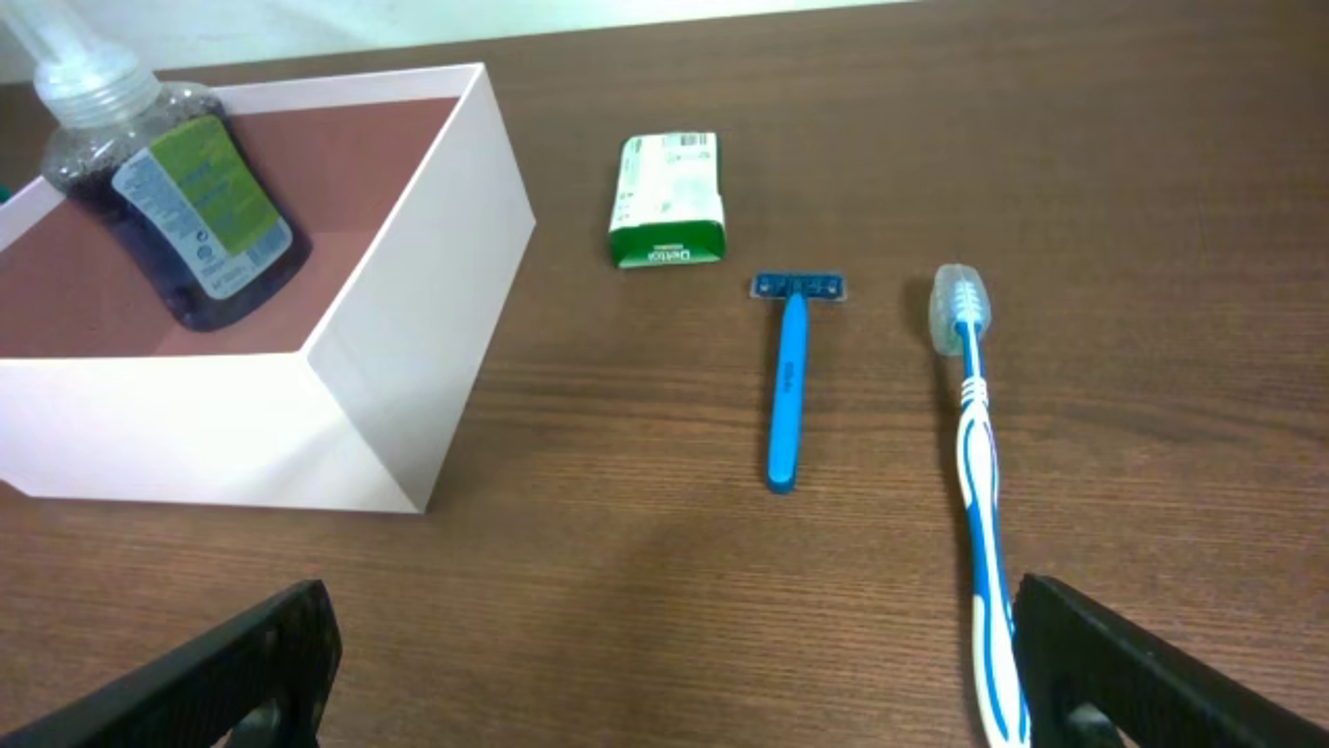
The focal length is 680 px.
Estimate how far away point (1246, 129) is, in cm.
36.0
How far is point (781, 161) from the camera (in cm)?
39.8
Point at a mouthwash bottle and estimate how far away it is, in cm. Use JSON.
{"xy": [177, 198], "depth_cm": 31.1}
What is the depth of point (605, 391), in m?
0.295
